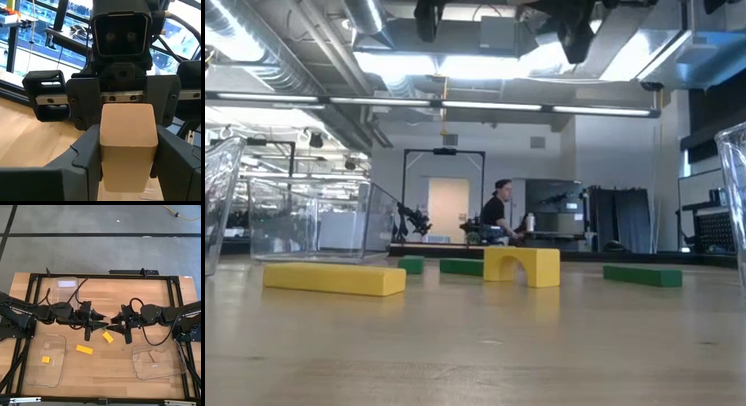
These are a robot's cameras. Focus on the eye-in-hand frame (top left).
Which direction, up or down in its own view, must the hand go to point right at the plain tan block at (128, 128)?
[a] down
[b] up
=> [b] up
